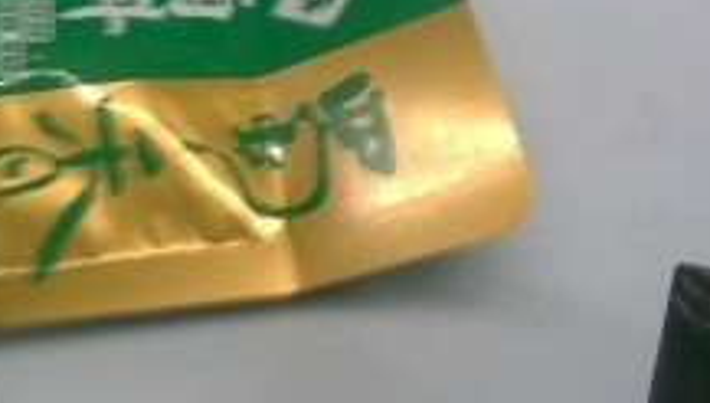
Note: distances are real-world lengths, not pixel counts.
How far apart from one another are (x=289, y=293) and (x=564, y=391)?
0.06 meters

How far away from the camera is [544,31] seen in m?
0.21

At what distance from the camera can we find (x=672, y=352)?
90 mm

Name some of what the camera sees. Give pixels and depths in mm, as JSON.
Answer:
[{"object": "packet", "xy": [99, 103], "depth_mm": 170}]

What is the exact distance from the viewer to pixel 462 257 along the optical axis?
173mm

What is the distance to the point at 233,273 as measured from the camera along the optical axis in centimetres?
15.8

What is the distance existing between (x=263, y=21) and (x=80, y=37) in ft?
0.16

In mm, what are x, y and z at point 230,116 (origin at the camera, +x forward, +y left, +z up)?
(175, 31, 21)

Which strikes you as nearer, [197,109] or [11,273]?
[11,273]

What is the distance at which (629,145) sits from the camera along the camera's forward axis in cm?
19.3

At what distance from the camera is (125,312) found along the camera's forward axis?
0.504 ft

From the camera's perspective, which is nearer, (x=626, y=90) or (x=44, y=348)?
(x=44, y=348)

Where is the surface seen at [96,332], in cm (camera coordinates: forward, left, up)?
(15.5, 5.9, -3.0)

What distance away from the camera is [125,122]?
0.555 ft

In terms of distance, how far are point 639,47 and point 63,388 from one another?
175 millimetres

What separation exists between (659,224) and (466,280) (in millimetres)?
50

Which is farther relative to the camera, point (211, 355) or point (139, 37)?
point (139, 37)

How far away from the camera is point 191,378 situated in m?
0.15
